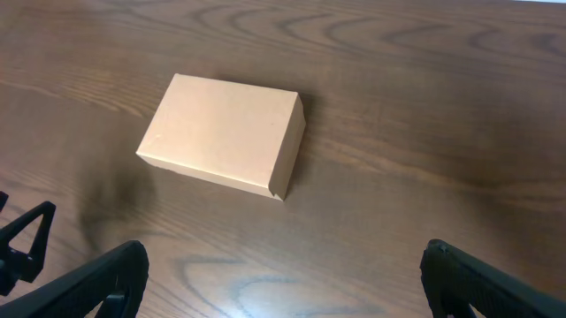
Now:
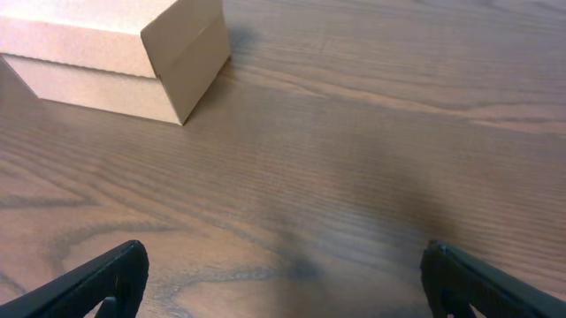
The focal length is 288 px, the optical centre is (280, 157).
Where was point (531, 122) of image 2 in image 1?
[543, 200]
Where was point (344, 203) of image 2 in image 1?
[396, 267]
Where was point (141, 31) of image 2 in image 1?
[268, 184]
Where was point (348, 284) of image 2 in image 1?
out of view
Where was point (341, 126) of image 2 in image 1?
[395, 203]
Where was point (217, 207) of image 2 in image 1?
[318, 267]
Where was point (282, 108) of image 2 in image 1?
[351, 184]
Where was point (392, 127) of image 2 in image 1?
[433, 204]
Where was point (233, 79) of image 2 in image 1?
[311, 153]
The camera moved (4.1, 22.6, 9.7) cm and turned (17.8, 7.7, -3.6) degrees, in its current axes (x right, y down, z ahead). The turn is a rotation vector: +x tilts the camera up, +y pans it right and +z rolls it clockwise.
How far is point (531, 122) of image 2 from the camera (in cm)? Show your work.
In image 1: (543, 200)
Lens distortion: small
Corrected for the turn = (543, 200) rotated by (-17.8, -7.7, 3.6) degrees = (496, 305)
Disparity in y = 305 - 122 = 183 px
Pixels from centre = 305 - 157 = 148 px
Depth = (focal length * move down - pixels from centre * move ahead) / disparity = (288 * 22.6 - 148 * 9.7) / 183 = (6508.8 - 1435.6) / 183 = 5073.2 / 183 = 27.7 cm
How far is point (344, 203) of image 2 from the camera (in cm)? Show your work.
In image 1: (396, 267)
Lens distortion: small
Corrected for the turn = (396, 267) rotated by (-17.8, -7.7, 3.6) degrees = (359, 386)
Disparity in y = 386 - 203 = 183 px
Pixels from centre = 386 - 157 = 229 px
Depth = (focal length * move down - pixels from centre * move ahead) / disparity = (288 * 22.6 - 229 * 9.7) / 183 = (6508.8 - 2221.3) / 183 = 4287.5 / 183 = 23.4 cm
